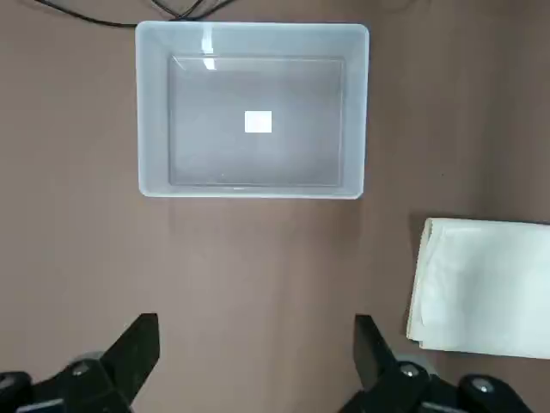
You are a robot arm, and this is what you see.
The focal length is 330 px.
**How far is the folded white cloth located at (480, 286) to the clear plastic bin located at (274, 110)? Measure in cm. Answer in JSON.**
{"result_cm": 47.3}

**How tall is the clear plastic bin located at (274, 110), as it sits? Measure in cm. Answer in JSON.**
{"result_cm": 9.1}

